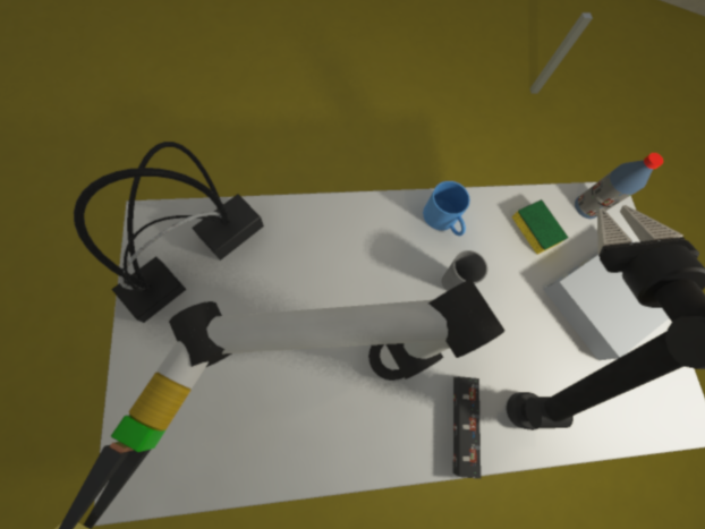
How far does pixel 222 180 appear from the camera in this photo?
189.2cm

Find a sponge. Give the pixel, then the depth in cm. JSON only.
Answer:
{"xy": [540, 227], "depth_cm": 89.0}

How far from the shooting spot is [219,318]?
0.555m

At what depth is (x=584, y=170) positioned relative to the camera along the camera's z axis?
210.0 centimetres

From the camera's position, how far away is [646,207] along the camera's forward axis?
2055 mm

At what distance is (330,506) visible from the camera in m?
1.482

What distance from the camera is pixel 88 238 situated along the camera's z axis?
2.006ft

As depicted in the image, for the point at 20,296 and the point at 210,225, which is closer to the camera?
the point at 210,225

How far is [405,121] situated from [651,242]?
1786mm

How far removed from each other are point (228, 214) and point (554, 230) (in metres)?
0.744

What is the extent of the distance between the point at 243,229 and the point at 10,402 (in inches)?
57.13

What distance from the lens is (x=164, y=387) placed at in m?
0.515

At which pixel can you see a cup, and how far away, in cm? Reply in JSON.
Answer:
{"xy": [465, 269], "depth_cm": 83.5}

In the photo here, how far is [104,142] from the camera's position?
190.5cm

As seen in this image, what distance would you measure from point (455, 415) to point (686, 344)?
44.7cm

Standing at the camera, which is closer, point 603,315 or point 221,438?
point 221,438

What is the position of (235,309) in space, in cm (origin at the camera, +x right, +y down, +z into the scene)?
(-24.9, 9.6, 80.6)

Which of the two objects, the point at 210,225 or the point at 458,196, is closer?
the point at 210,225

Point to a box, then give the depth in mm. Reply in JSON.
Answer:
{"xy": [603, 309], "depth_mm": 807}

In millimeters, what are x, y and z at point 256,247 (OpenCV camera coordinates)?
(-215, -38, 854)
